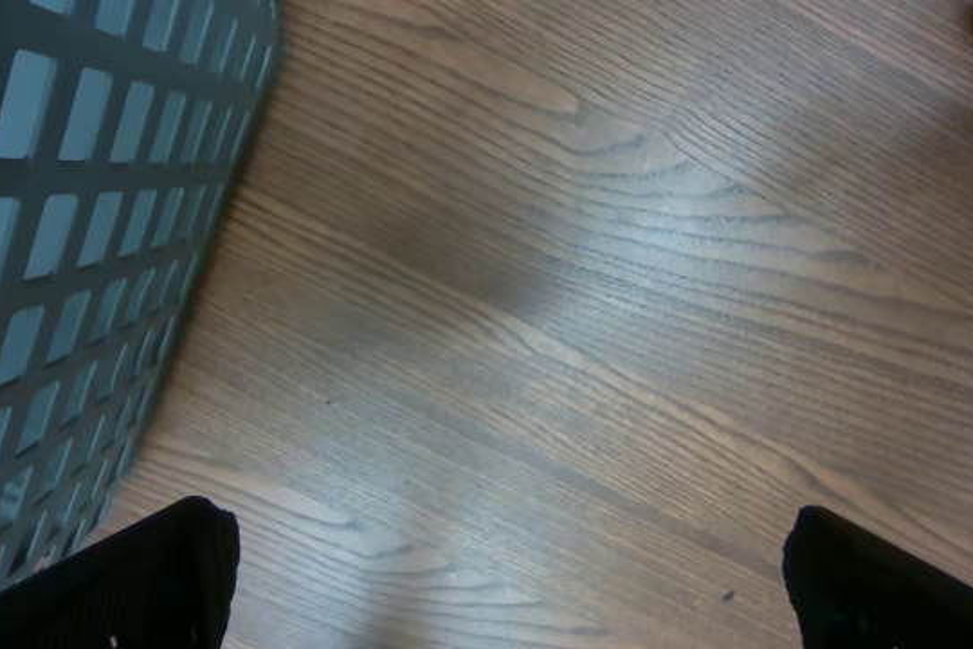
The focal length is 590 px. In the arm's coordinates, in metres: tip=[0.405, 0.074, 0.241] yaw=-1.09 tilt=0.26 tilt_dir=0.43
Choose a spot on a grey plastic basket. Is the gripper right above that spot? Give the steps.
Grey plastic basket: at (92, 92)
Spot straight below the gripper: (500, 299)
Offset right in the picture ~ -0.112 m
Offset up in the picture ~ 0.082 m
Picture right, in the arm's axes = (cos(yaw), sin(yaw)) = (cos(-1.09), sin(-1.09)) = (0.462, -0.887)
Picture up, in the arm's axes = (-sin(yaw), cos(yaw)) = (0.887, 0.462)
Move = offset right * picture right + offset up * picture up = -0.112 * (0.462, -0.887) + 0.082 * (0.887, 0.462) = (0.021, 0.137) m
Target = tip + move = (0.405, 0.074) + (0.021, 0.137) = (0.426, 0.211) m
Length of the move = sqrt(0.021**2 + 0.137**2) = 0.139 m
Lined up (within 0.02 m)? 0.139 >= 0.02, so no
